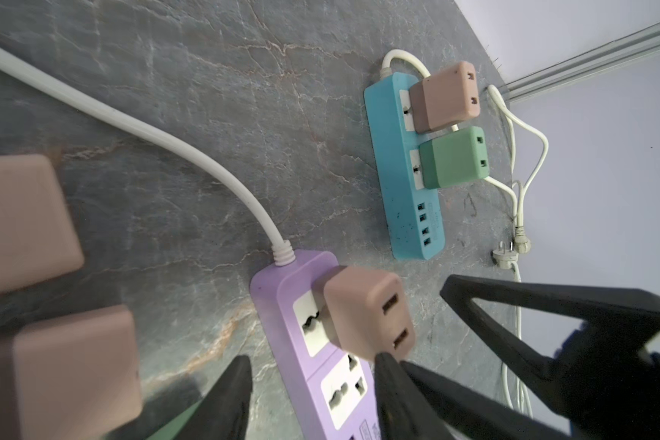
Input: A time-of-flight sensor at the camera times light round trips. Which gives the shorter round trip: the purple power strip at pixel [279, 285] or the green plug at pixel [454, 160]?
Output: the purple power strip
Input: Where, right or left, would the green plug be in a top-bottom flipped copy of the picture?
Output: right
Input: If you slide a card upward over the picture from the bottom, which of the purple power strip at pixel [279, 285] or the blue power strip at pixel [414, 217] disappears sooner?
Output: the purple power strip
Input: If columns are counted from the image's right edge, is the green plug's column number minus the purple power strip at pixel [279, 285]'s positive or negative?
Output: negative
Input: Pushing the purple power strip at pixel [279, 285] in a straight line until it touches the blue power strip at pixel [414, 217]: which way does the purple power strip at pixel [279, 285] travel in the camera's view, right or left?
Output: right
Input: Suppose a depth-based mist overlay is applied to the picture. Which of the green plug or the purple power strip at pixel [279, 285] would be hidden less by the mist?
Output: the purple power strip
